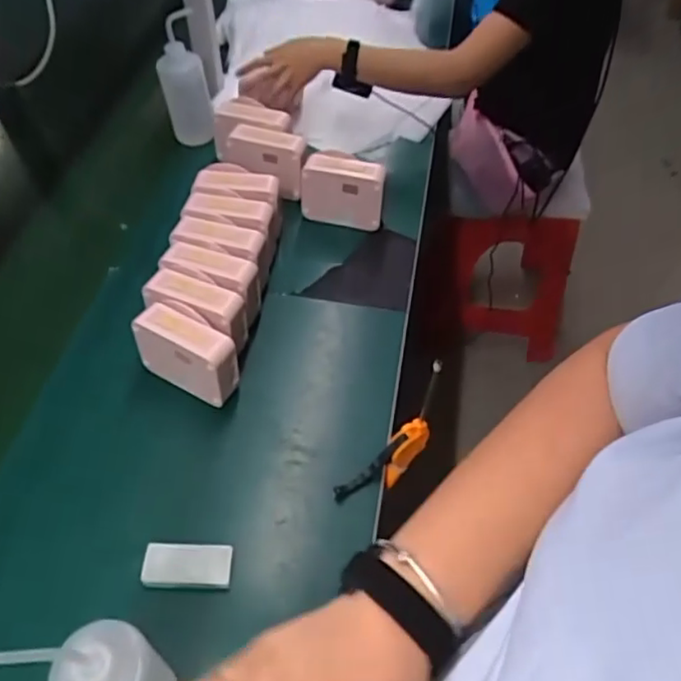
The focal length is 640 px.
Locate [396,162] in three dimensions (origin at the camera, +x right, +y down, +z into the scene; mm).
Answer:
(97, -310, 1116)

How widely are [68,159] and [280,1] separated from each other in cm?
60.5

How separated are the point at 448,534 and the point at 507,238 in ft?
4.107

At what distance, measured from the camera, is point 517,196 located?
4.032 feet

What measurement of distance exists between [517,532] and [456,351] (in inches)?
50.10

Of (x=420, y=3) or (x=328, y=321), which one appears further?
(x=420, y=3)

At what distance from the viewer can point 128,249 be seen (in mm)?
975

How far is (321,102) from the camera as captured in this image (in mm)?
1126

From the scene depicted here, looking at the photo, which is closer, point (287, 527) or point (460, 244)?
point (287, 527)

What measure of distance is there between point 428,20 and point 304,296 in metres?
0.874

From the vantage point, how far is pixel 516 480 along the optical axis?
39.3cm

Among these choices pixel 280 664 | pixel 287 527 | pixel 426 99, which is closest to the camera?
pixel 280 664

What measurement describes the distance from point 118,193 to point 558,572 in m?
1.248

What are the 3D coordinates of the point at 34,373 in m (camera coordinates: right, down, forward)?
(-0.426, 0.046, 0.892)

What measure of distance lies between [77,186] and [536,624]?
1.262 m

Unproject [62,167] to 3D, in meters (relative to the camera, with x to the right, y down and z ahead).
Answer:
(-0.541, -0.338, 1.249)

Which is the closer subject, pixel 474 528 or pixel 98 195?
pixel 474 528

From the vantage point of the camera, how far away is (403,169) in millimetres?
1112

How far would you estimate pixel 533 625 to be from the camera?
284 mm

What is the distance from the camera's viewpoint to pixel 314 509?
724 mm

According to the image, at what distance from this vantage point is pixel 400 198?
1116mm

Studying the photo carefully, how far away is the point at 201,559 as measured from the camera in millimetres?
666

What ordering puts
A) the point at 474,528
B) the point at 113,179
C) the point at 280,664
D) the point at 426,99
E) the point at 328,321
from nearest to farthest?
the point at 280,664
the point at 474,528
the point at 328,321
the point at 426,99
the point at 113,179
